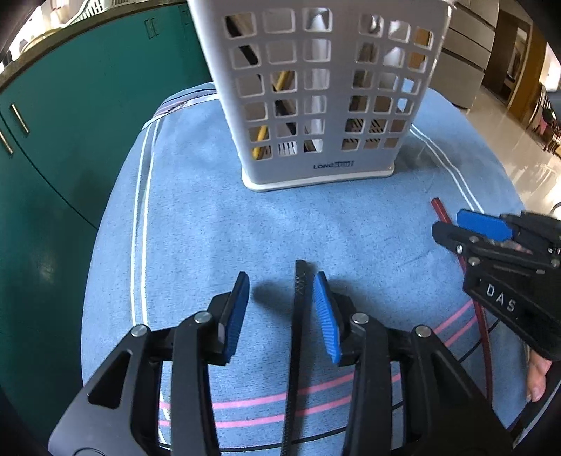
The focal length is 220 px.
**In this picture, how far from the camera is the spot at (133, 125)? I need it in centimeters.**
roughly 59.0 centimeters

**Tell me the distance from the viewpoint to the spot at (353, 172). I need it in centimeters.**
roughly 17.3 centimeters

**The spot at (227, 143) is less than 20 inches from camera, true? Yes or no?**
yes

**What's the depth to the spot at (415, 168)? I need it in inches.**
roughly 7.1 inches

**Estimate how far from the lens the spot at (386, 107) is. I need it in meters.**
roughly 0.117 meters

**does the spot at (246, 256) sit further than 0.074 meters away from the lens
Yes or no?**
yes

